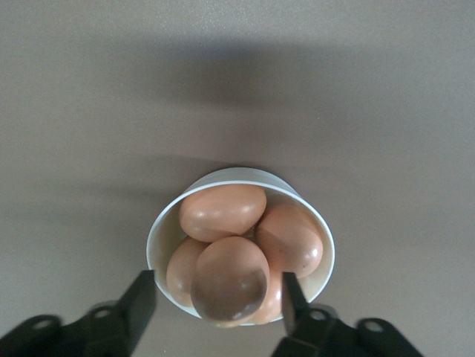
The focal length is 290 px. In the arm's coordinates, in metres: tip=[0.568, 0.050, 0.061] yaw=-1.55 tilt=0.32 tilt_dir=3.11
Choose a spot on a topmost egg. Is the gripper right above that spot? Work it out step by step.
Topmost egg: at (230, 286)
Spot straight below the gripper: (220, 284)
Offset right in the image ≈ 0.006 m
Offset up in the image ≈ 0.010 m
Image right, in the arm's axes = (cos(yaw), sin(yaw)) = (cos(-1.55), sin(-1.55)) = (0.021, -1.000)
Image up, in the arm's axes = (-sin(yaw), cos(yaw)) = (1.000, 0.021)
Move = offset right · image right + offset up · image up = 0.006 · (0.021, -1.000) + 0.010 · (1.000, 0.021) = (0.010, -0.006) m
New position = tip + move = (0.568, 0.050) + (0.010, -0.006) = (0.578, 0.044) m
Length of the move = √(0.010² + (-0.006)²) = 0.012 m
Lined up (within 0.02 m)? 0.012 < 0.02, so yes
